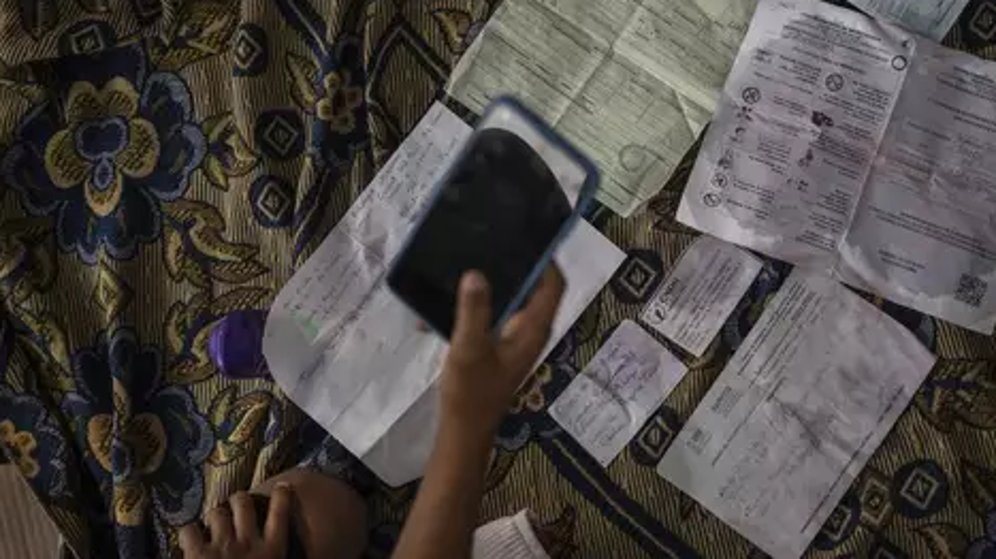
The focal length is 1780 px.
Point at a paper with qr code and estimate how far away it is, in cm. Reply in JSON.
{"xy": [875, 158], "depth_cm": 142.8}
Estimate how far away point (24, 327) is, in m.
1.441
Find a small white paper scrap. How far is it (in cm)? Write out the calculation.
Location: (617, 391)
Endpoints: (576, 440), (657, 340)
Apparent size = √((657 − 576)² + (440 − 340)²) = 129 px
True size ≈ 10.2 cm
Distance from the camera = focal length × true size ÷ apparent size = 1780 × 10.2 ÷ 129 = 140.7 cm
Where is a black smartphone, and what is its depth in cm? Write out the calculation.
Location: (493, 216)
Endpoints: (419, 314), (555, 133)
Apparent size = √((555 − 419)² + (314 − 133)²) = 226 px
True size ≈ 17.0 cm
Distance from the camera = focal length × true size ÷ apparent size = 1780 × 17.0 ÷ 226 = 133.9 cm
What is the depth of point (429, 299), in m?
1.333
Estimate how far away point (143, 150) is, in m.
1.472
